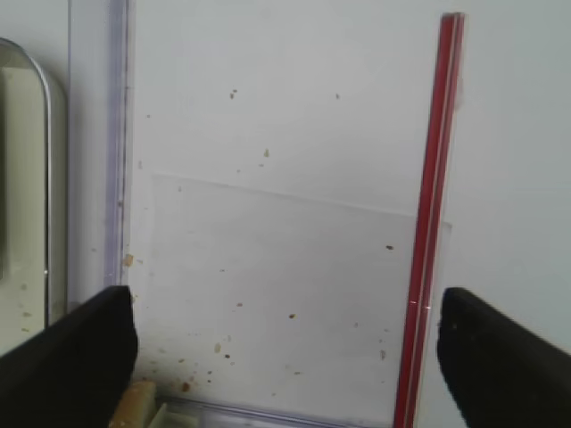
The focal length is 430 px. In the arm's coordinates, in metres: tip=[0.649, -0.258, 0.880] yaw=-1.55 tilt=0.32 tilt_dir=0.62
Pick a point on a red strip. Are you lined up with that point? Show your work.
Red strip: pixel (432, 214)
Spot straight below the gripper: (323, 240)
Offset right in the picture ≈ 0.053 m
Offset up in the picture ≈ 0.015 m
Picture right, in the arm's axes = (cos(yaw), sin(yaw)) = (cos(-1.55), sin(-1.55)) = (0.021, -1.000)
Picture up, in the arm's axes = (-sin(yaw), cos(yaw)) = (1.000, 0.021)
Move = offset right * picture right + offset up * picture up = 0.053 * (0.021, -1.000) + 0.015 * (1.000, 0.021) = (0.016, -0.053) m
New position = tip + move = (0.649, -0.258) + (0.016, -0.053) = (0.665, -0.311) m
Length of the move = sqrt(0.016^2 + (-0.053)^2) = 0.055 m
Lined up (within 0.02 m)? 0.055 >= 0.02, so no
